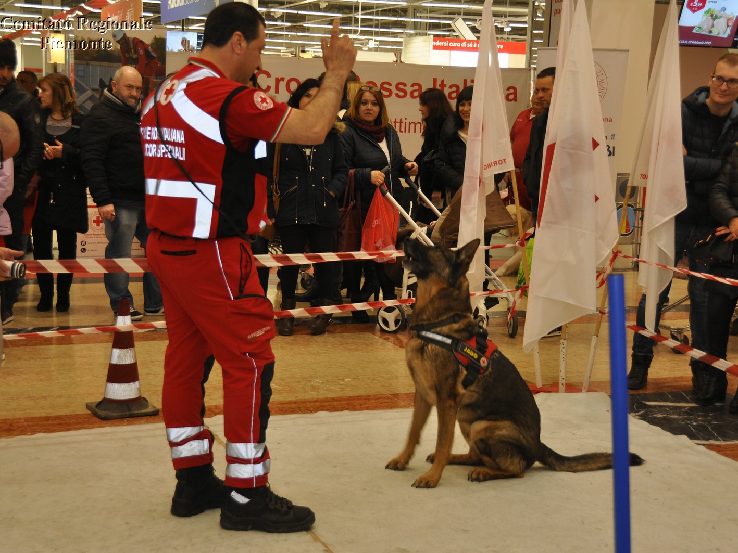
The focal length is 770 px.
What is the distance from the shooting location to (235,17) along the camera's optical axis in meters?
2.73

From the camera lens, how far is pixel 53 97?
6902mm

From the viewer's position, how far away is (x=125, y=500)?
318 cm

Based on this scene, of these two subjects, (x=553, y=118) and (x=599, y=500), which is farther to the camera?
(x=553, y=118)

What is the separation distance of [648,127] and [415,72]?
463 centimetres

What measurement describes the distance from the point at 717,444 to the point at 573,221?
4.84 feet

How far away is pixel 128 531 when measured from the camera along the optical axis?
2.88 metres

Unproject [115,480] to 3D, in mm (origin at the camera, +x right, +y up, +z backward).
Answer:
(-1122, -907, -3382)

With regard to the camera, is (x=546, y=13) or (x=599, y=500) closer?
(x=599, y=500)

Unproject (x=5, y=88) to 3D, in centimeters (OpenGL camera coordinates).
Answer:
(-298, 154, -624)

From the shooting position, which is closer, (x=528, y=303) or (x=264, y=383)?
(x=264, y=383)

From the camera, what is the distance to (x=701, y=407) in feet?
16.5

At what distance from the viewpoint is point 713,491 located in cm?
356

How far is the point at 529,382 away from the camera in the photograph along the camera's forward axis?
5.49m

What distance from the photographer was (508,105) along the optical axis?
9717mm

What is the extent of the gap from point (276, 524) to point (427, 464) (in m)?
1.08

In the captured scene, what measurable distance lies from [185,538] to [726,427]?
3.35 m

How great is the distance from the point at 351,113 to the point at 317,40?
22581 millimetres

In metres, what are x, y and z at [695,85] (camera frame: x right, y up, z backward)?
(6.23, 3.66, -14.83)

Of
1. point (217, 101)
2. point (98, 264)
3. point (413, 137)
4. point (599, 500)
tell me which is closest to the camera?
point (217, 101)

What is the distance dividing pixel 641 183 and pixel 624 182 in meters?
4.85

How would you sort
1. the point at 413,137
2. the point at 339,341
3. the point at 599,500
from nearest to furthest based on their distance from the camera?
the point at 599,500 < the point at 339,341 < the point at 413,137

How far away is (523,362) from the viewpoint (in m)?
5.98
